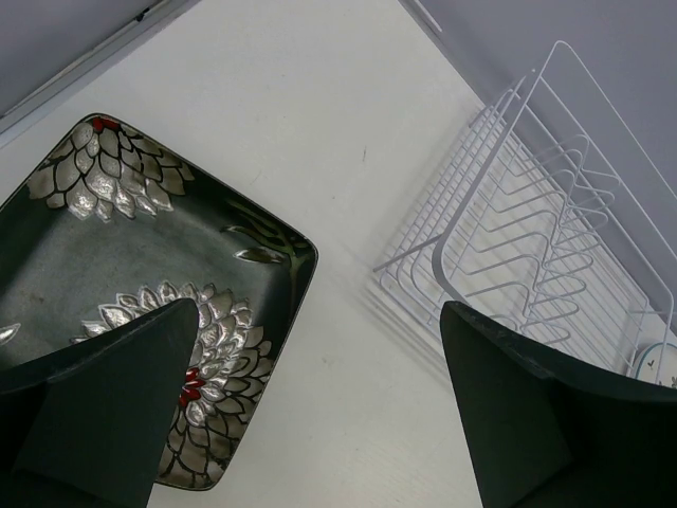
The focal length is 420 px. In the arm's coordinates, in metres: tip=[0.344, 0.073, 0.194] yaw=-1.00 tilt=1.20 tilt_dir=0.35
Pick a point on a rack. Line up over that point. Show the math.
Rack: at (518, 235)
Going straight down, the gripper lands at: (207, 336)
Offset right in the picture ≈ 0.348 m
Offset up in the picture ≈ 0.132 m
Picture right, in the arm's axes = (cos(yaw), sin(yaw)) = (cos(-1.00), sin(-1.00)) = (0.540, -0.841)
Picture up, in the arm's axes = (-sin(yaw), cos(yaw)) = (0.841, 0.540)
Move = offset right * picture right + offset up * picture up = 0.348 * (0.540, -0.841) + 0.132 * (0.841, 0.540) = (0.299, -0.221) m
Target = tip + move = (0.344, 0.073) + (0.299, -0.221) = (0.643, -0.148) m
Length of the move = sqrt(0.299^2 + (-0.221)^2) = 0.372 m
Lined up before the move (within 0.02 m)? 0.372 >= 0.02, so no
